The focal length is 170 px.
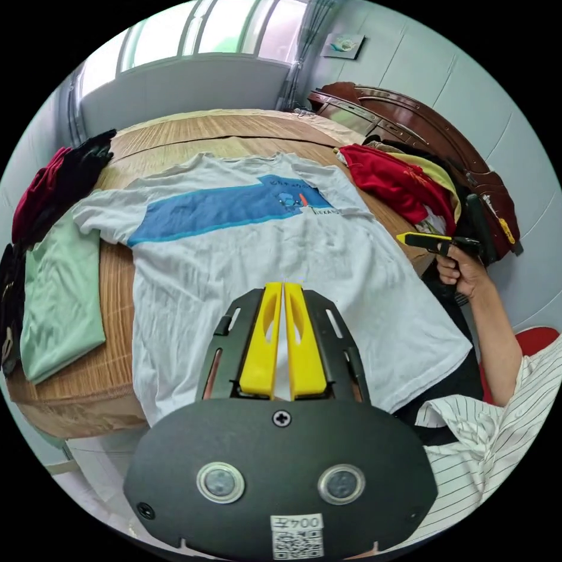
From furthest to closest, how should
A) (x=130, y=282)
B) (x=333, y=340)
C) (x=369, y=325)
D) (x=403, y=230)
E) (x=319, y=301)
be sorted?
(x=403, y=230), (x=369, y=325), (x=130, y=282), (x=319, y=301), (x=333, y=340)

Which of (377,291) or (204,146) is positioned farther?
(204,146)

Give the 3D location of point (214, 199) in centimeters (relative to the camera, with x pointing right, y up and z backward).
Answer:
(-15.7, 19.4, -35.4)

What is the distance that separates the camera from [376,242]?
394 mm

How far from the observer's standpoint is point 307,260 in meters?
0.315

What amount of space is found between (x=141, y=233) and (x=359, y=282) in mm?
432

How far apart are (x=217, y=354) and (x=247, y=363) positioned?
0.053 ft

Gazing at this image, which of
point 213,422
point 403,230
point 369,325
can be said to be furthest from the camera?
point 403,230

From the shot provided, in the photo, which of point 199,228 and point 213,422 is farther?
point 199,228

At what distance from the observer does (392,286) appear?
0.340m

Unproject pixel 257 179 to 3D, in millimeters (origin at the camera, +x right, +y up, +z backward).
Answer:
(-66, 291, -433)

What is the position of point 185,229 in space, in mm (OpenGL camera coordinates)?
(-186, 101, -290)

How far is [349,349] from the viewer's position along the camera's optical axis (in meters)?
0.074

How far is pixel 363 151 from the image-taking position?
579mm

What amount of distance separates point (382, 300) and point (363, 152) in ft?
2.295

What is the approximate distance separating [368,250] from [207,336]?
372 millimetres

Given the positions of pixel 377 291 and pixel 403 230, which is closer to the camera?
pixel 377 291

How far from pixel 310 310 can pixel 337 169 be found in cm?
67.5

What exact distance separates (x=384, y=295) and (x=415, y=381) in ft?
0.635

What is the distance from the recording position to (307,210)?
1.261ft

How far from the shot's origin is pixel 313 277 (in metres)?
0.298

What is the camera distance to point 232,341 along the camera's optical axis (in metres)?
0.076

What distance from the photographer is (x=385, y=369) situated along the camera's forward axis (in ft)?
0.810
